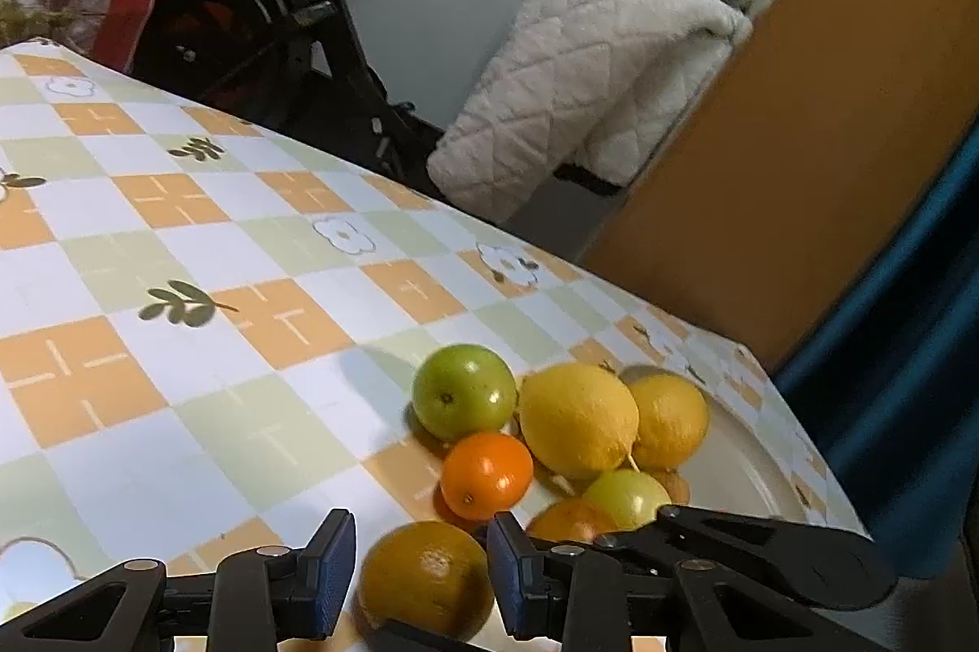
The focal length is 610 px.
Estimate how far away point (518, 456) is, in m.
0.241
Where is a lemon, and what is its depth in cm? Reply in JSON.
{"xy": [577, 414], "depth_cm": 27.2}
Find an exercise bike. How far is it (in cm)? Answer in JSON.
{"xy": [232, 29], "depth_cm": 102.2}
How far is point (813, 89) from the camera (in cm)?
55.0
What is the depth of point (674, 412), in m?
0.310
